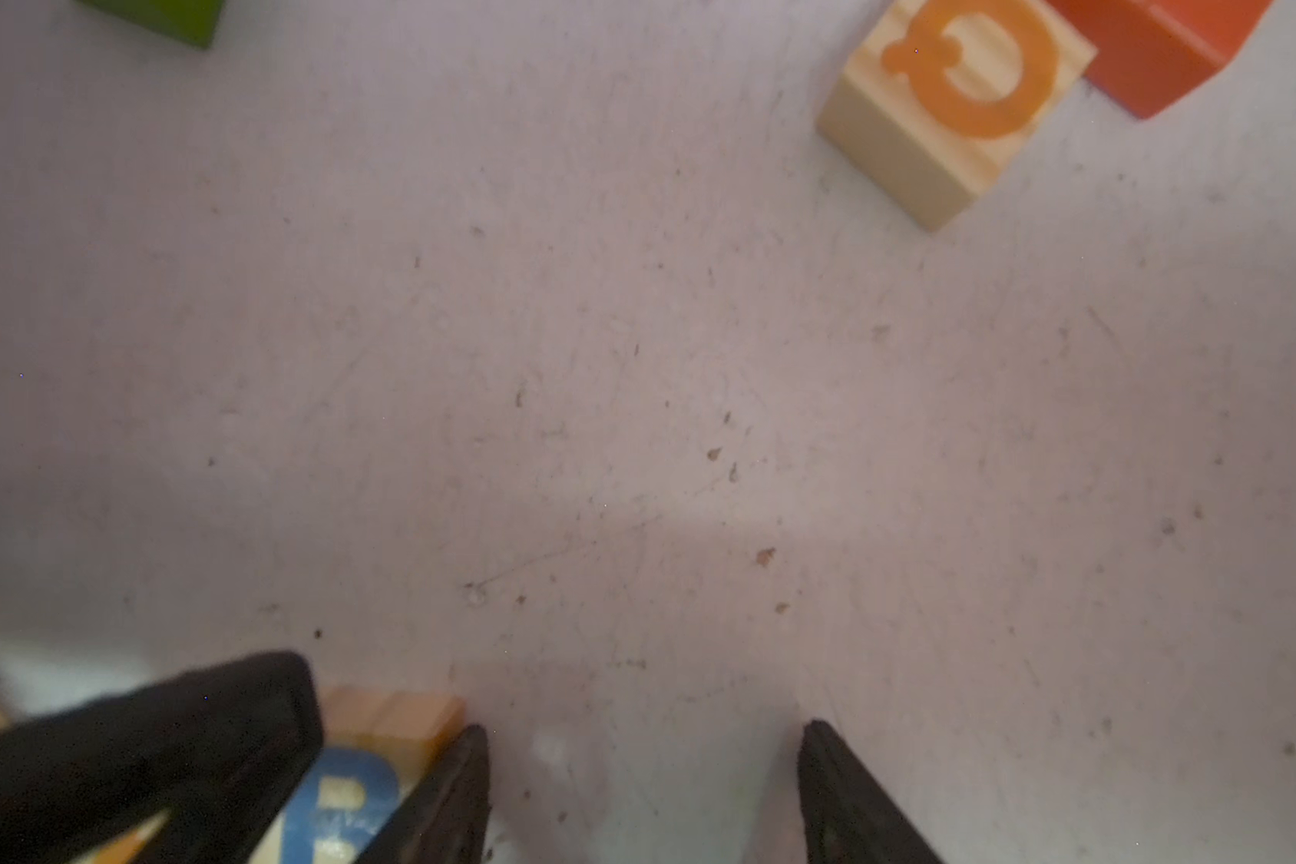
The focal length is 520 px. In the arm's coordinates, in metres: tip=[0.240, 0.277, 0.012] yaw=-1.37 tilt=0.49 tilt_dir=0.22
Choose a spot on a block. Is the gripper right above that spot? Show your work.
Block: pixel (961, 70)
Spot straight below the gripper: (656, 739)
Offset right in the image ≈ 0.050 m
Offset up in the image ≈ 0.110 m
Image right, in the arm's axes = (cos(yaw), sin(yaw)) = (cos(-1.37), sin(-1.37)) = (0.199, -0.980)
Image up, in the arm's axes = (-sin(yaw), cos(yaw)) = (0.980, 0.199)
Move = offset right × image right + offset up × image up = 0.050 × (0.199, -0.980) + 0.110 × (0.980, 0.199) = (0.118, -0.027) m
Target = tip + move = (0.240, 0.277) + (0.118, -0.027) = (0.358, 0.250) m
Distance to move = √(0.118² + (-0.027)²) = 0.121 m
Lined up (within 0.02 m)? 0.121 ≥ 0.02, so no
